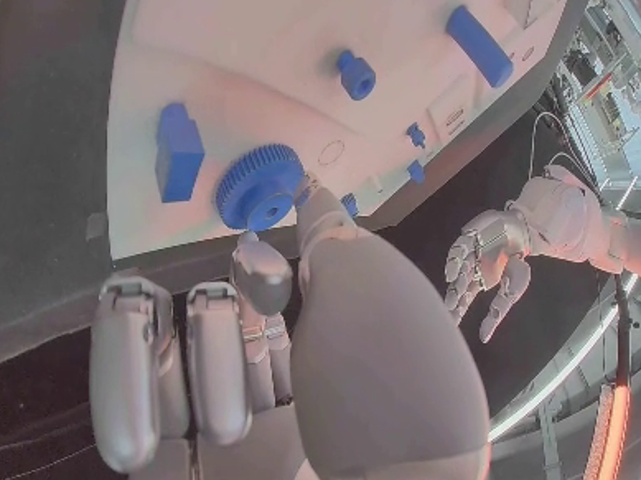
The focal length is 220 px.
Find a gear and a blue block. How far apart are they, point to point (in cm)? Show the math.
Gear: at (261, 188), depth ≈ 13.6 cm
Blue block: at (180, 150), depth ≈ 6.2 cm
Difference in the image plane ≈ 1.5 cm
Depth difference = 13.6 - 6.2 = 7.4 cm
Total distance = √(difference in the image plane² + depth difference²) = √(1.5² + 7.4²) = 7.6 cm
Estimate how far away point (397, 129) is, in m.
0.196
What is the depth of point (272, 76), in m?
0.091
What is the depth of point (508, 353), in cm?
91.4
